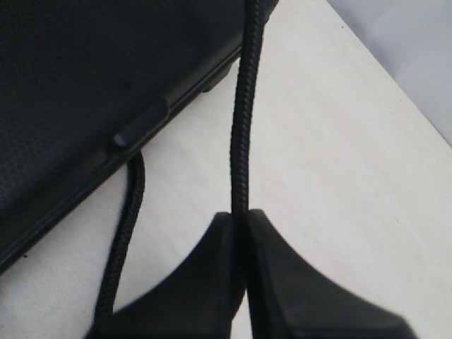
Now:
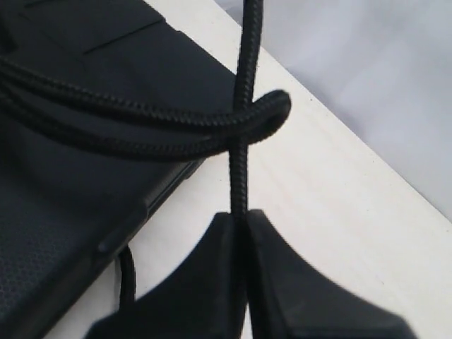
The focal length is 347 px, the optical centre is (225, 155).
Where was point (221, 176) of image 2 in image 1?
hidden
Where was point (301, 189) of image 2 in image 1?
[324, 119]
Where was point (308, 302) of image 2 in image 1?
on the gripper
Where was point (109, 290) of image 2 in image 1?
[122, 194]
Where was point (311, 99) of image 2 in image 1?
[341, 26]
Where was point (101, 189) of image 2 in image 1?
[117, 75]
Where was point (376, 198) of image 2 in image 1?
[399, 136]
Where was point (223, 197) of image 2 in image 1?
hidden
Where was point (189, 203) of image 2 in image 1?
[207, 118]
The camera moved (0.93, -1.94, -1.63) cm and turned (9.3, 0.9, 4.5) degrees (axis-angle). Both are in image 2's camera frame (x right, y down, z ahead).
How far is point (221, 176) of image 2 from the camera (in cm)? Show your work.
Same point in image 1: hidden, so can't triangulate
Depth ≈ 27.3 cm
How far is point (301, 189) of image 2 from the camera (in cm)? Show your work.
Same point in image 1: (324, 119)
Lens distortion: small
Without the rotation = (324, 119) rotated by (-9.3, -0.9, -4.5) degrees = (317, 168)
Disparity in y = 168 − 189 = -21 px
Pixels from centre = 168 − 155 = 13 px
Depth = (focal length × move down − pixels from centre × move ahead) / disparity = (347 × (-1.94) − 13 × (-1.63)) / (-21) = (-673.18 − (-21.19)) / (-21) = -651.99 / (-21) = 31.0 cm
